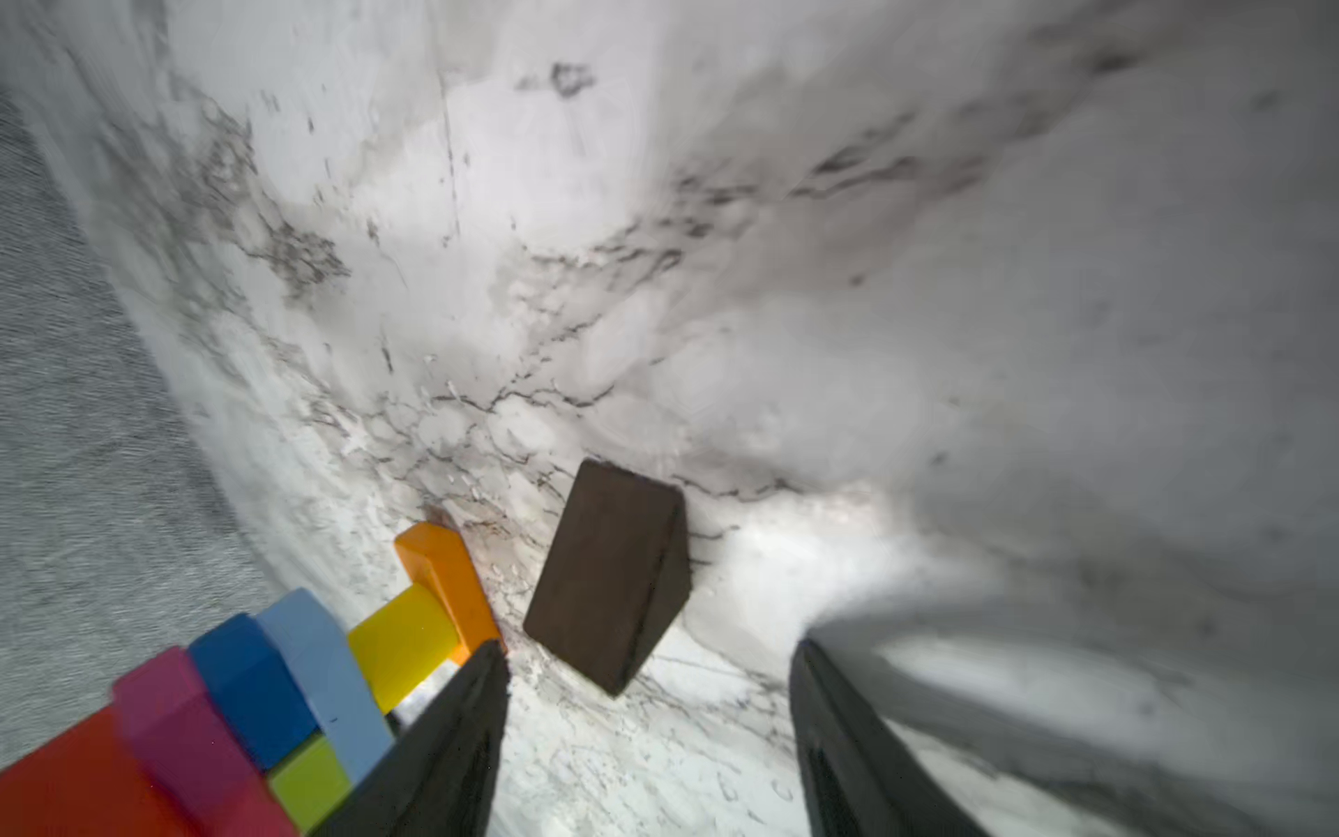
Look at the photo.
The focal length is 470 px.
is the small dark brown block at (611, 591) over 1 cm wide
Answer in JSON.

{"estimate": true}

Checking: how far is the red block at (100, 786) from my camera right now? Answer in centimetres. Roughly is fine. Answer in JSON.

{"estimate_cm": 11}

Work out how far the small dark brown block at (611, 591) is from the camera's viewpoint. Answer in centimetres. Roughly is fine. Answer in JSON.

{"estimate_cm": 10}

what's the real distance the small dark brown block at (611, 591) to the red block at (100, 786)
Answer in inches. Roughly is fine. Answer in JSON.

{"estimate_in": 5}

